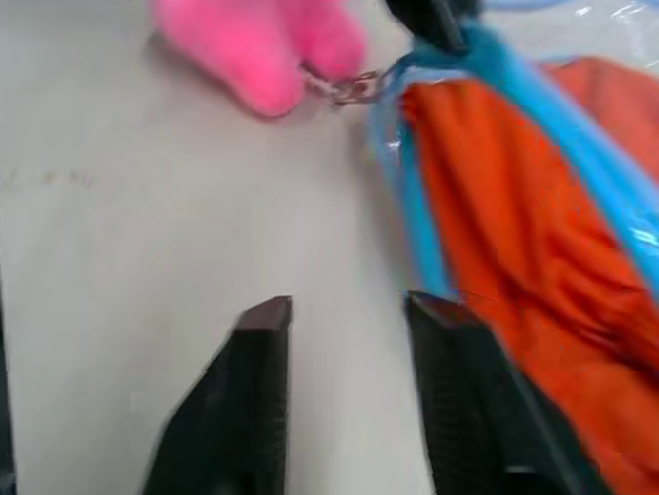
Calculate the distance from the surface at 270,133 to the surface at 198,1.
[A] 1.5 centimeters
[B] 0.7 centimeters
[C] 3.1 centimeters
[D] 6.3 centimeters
[D] 6.3 centimeters
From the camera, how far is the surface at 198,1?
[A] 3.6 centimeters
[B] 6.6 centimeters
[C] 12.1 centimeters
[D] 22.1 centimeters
[D] 22.1 centimeters
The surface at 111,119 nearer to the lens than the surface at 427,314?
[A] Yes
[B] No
[B] No
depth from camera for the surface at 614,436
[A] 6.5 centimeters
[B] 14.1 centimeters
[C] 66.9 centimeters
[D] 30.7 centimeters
[B] 14.1 centimeters
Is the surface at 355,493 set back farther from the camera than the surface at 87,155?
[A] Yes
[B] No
[B] No
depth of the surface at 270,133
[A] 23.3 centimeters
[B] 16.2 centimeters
[A] 23.3 centimeters
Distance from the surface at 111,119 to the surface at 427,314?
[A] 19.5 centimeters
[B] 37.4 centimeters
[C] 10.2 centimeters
[A] 19.5 centimeters
